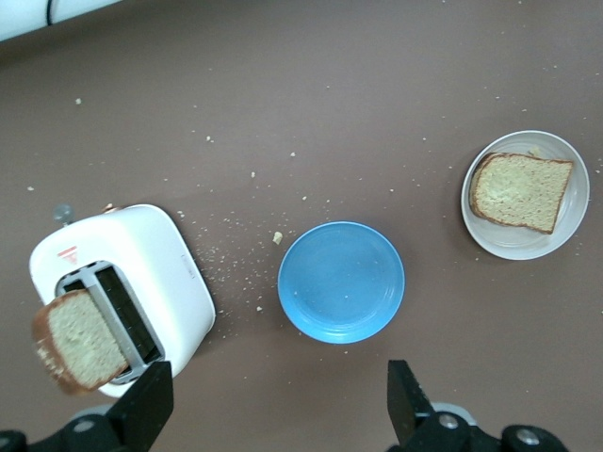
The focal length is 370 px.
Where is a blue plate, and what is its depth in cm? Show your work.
Pixel: (342, 280)
Edges: (278, 282), (404, 282)
Apparent span = 404 - 278 = 126 px
Actual span ~ 19.7 cm
Distance from the camera = focal length * actual span / apparent span = 370 * 19.7 / 126 = 57.8 cm
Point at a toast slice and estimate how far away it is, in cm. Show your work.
Pixel: (518, 188)
Edges: (472, 179), (562, 198)
Apparent span = sqrt((562 - 472)**2 + (198 - 179)**2) = 92 px
Actual span ~ 13.9 cm
Distance from the camera = focal length * actual span / apparent span = 370 * 13.9 / 92 = 55.9 cm
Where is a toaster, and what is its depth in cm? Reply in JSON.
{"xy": [126, 254], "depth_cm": 41.8}
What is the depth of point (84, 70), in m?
0.53
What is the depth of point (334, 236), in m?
0.57
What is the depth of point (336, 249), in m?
0.57
